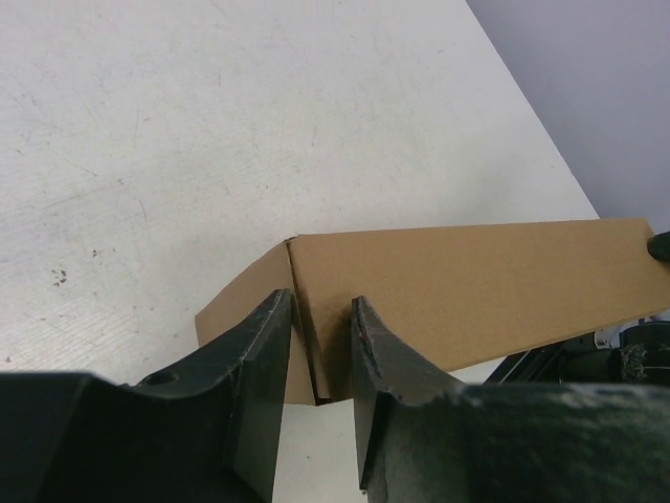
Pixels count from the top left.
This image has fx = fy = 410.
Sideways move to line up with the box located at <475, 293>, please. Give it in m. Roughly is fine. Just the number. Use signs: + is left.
-0.07

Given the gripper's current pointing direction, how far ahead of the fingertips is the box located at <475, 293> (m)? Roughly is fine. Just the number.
0.02

